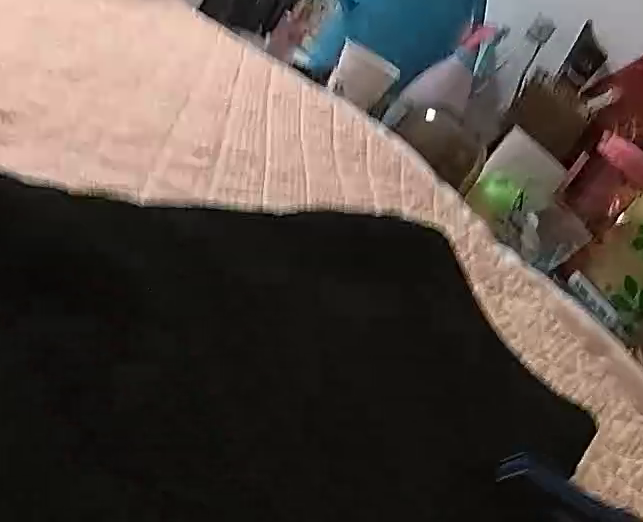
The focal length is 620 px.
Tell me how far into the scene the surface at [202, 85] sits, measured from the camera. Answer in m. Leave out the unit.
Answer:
0.468
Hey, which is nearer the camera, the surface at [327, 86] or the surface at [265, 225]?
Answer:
surface at [265, 225]
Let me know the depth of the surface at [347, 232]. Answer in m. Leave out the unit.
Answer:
0.298
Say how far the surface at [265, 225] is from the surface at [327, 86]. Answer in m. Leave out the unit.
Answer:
0.460
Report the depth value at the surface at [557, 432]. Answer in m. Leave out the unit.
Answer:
0.282
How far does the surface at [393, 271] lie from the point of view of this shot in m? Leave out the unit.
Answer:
0.301
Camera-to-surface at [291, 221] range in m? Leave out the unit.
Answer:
0.283
